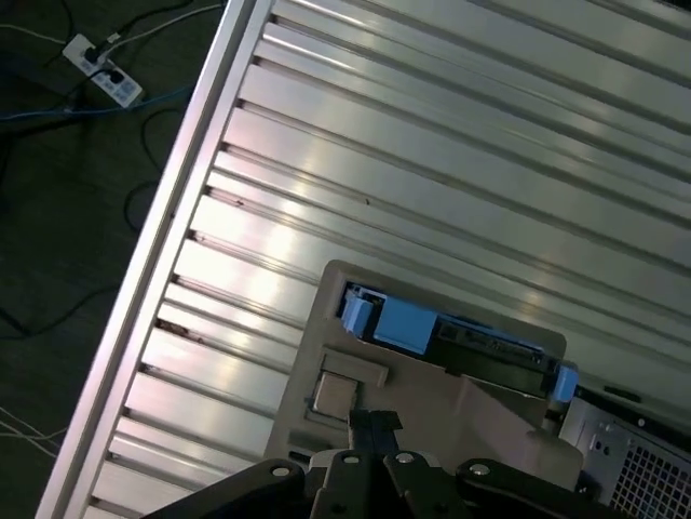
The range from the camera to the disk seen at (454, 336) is 0.211 meters.
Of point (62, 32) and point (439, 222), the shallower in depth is point (439, 222).
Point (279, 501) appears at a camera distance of 0.105 meters.
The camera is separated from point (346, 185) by 0.366 meters.
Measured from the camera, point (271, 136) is 0.364 meters away.
